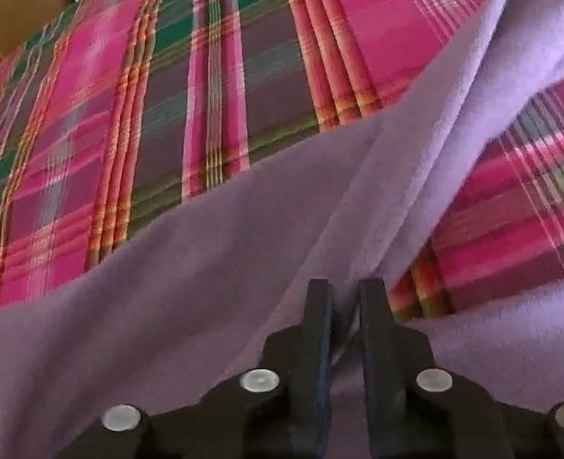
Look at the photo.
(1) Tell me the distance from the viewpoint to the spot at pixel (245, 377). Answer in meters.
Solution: Close to 0.082 m.
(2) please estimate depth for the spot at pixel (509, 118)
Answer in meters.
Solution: I'd say 0.152 m.
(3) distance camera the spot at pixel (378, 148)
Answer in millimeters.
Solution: The depth is 152 mm.
